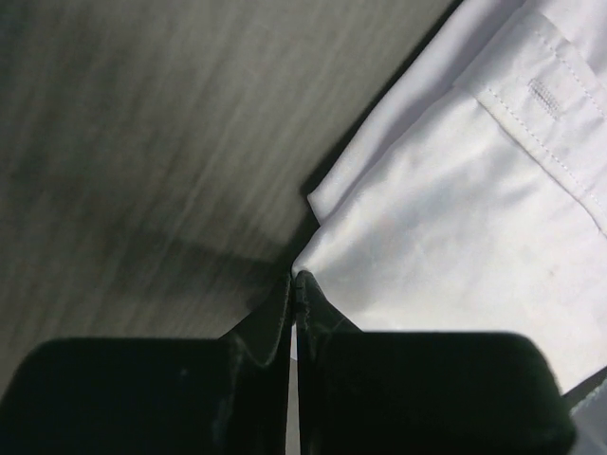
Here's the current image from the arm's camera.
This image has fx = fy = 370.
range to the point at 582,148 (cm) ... 15.9
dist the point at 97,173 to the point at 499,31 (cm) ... 14.0
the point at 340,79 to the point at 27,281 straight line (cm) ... 11.5
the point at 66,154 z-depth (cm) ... 9.9
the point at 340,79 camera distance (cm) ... 11.5
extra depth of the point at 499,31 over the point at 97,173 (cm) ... 2.4
